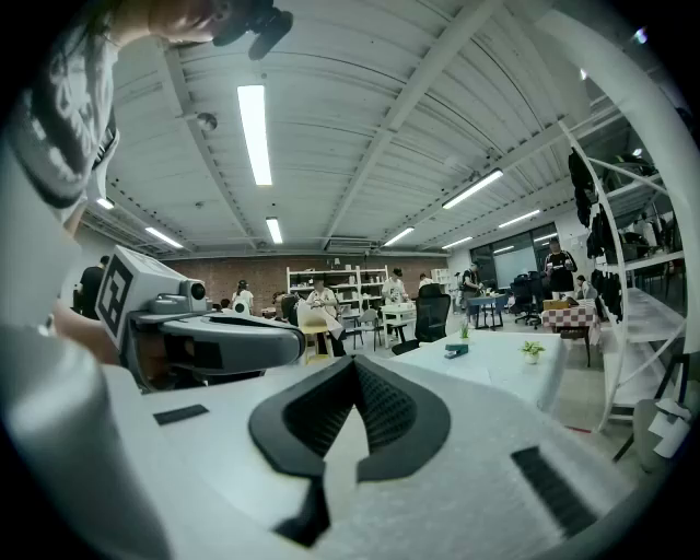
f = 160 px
what is distance of the point at (424, 182) to the camera -> 2.59m
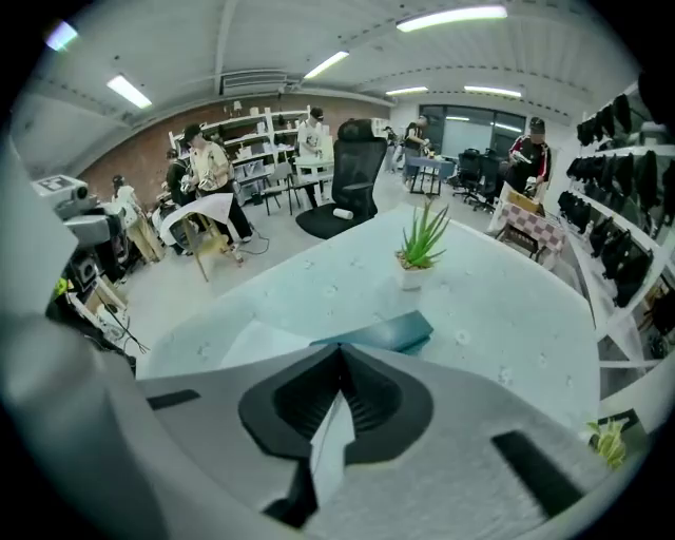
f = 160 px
what is distance of the point at (417, 152) to the camera -> 2.55m
